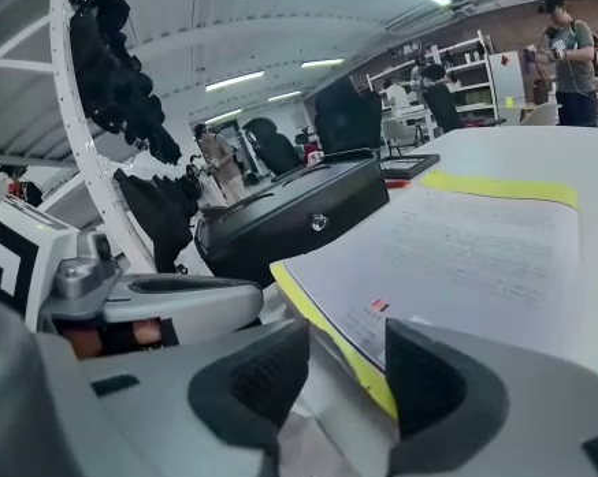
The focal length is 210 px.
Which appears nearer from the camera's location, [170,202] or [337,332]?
[337,332]

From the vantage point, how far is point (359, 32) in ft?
9.33

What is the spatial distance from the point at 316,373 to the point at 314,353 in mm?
16

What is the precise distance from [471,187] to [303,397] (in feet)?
0.86

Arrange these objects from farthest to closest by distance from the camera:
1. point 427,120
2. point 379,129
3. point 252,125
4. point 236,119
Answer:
point 236,119 > point 427,120 > point 252,125 > point 379,129

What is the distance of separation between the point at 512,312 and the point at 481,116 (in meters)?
4.50

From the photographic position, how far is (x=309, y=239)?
0.24 meters

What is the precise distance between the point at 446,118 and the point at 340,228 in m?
1.69

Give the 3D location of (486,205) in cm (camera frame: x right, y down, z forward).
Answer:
(18.2, -3.0, 14.9)

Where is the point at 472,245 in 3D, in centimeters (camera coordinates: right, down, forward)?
(13.2, 0.8, 12.4)

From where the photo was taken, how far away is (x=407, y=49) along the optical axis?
283.3cm

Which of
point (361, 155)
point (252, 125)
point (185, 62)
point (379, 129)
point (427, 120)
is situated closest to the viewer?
point (361, 155)

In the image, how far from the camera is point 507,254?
9.9 centimetres

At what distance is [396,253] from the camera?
16.2 centimetres

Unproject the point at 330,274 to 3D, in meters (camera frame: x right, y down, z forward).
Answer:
(0.027, 0.032, 0.181)

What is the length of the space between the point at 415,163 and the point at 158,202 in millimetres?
546

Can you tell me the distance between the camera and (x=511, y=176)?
17.7 cm

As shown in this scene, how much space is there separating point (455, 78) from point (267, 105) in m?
4.14

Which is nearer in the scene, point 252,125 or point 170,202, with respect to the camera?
point 170,202

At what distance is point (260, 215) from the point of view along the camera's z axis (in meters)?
0.22

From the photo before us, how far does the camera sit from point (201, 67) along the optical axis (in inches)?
114.59

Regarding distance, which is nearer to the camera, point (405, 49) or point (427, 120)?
point (427, 120)

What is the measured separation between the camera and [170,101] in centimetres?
362.2
